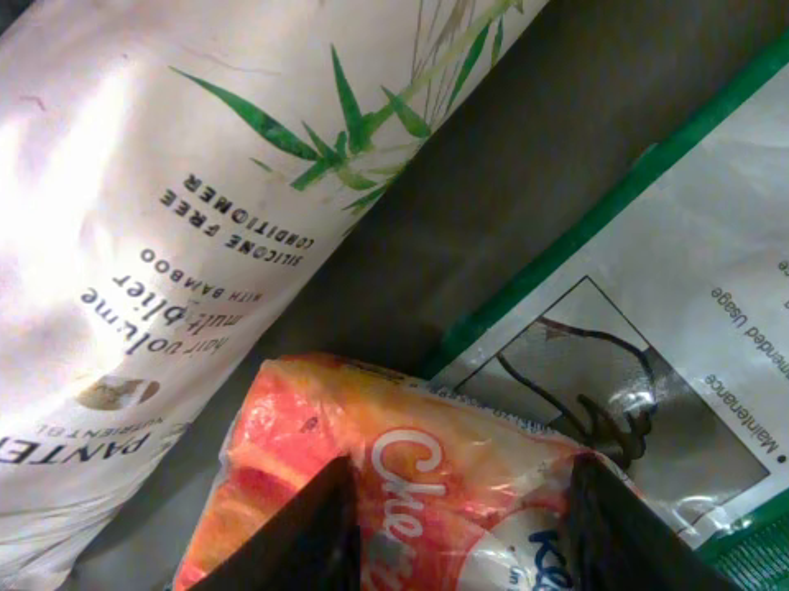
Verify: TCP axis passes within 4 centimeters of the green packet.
no
